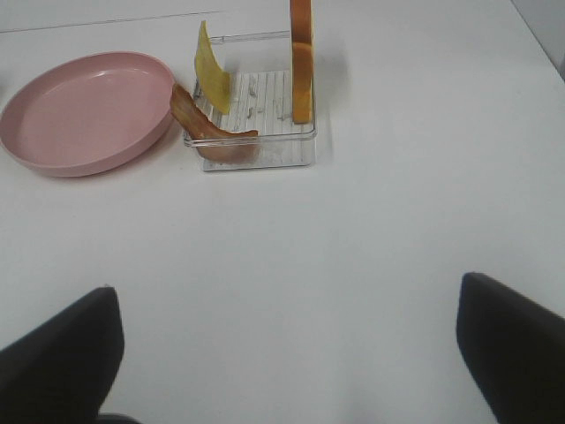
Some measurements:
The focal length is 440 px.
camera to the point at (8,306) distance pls 394 mm.
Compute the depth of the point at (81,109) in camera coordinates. 552 mm.
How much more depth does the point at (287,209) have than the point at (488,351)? 325 mm.
